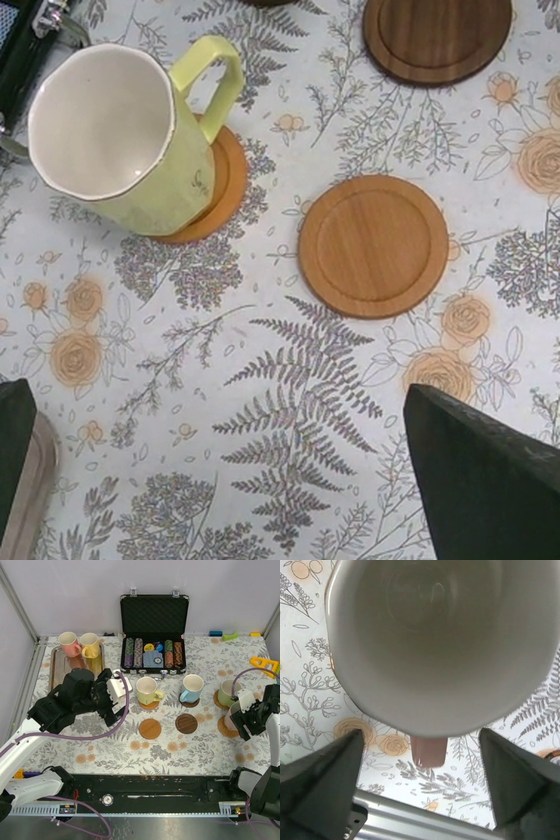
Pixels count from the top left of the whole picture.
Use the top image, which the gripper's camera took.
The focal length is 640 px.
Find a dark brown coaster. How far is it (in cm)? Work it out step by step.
Location: (437, 18)
Edges: (362, 21), (511, 21)
Apparent span = 511 − 362 = 149 px
Real span ≈ 9.0 cm
Distance = focal length × real span / apparent span = 640 × 9.0 / 149 = 38.7 cm
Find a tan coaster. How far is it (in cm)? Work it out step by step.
Location: (375, 246)
Edges: (298, 247), (448, 247)
Apparent span = 448 − 298 = 150 px
Real span ≈ 8.9 cm
Distance = focal length × real span / apparent span = 640 × 8.9 / 150 = 38.0 cm
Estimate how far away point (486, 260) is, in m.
0.38
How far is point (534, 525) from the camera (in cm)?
8.7
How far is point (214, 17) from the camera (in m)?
0.44
